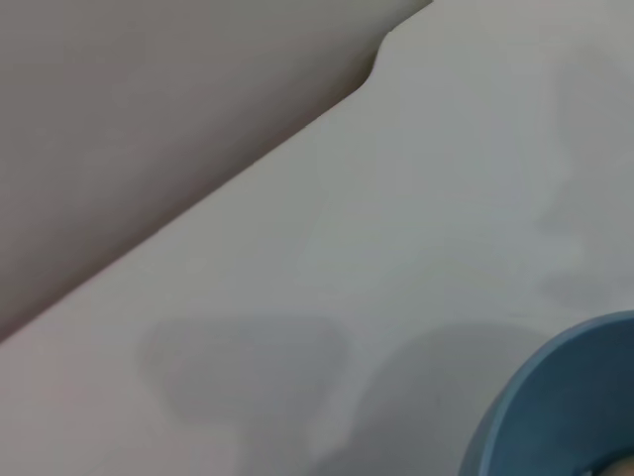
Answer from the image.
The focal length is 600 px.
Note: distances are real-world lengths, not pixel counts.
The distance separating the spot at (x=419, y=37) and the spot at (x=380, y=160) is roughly 11.5 cm.
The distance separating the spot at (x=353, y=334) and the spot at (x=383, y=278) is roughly 3.8 cm.
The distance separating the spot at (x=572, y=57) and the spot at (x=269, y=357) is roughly 29.3 cm.
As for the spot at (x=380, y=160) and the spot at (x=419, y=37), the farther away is the spot at (x=419, y=37).
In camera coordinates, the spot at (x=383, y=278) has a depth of 33.2 cm.
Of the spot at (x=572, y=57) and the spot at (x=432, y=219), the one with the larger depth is the spot at (x=572, y=57).
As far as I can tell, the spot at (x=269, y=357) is 31.0 cm from the camera.
